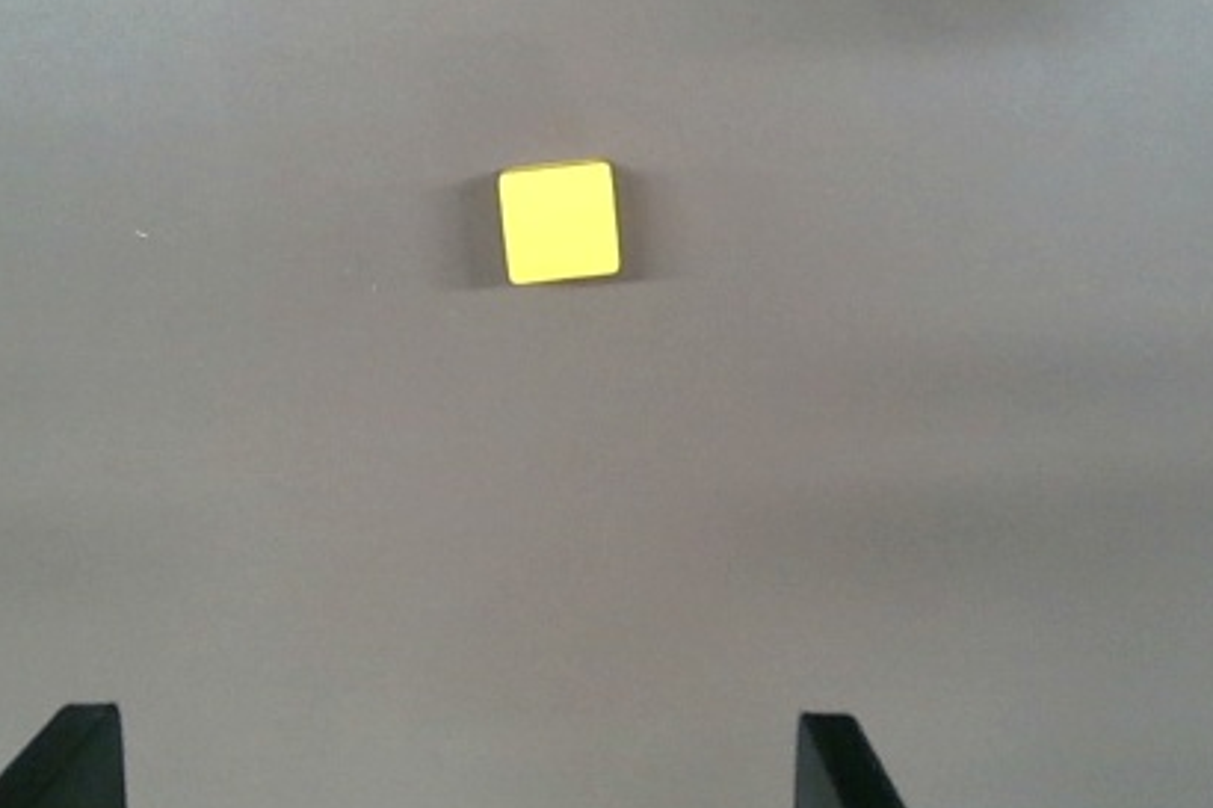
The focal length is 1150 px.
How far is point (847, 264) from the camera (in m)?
0.560
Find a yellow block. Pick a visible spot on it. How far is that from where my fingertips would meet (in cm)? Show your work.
Where the fingertips would meet: at (470, 741), depth ≈ 16.4 cm
Yellow block: at (560, 202), depth ≈ 50.4 cm
Ahead = object depth - fingertip depth = 50.4 - 16.4 = 34.0 cm
Right of the fingertips ≈ 1.7 cm
Down from the fingertips ≈ -11.3 cm
Total distance = sqrt(ahead^2 + right^2 + down^2) = sqrt(34.0^2 + 1.7^2 + (-11.3)^2) = 35.9 cm
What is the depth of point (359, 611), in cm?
59.6
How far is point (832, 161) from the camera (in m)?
0.549
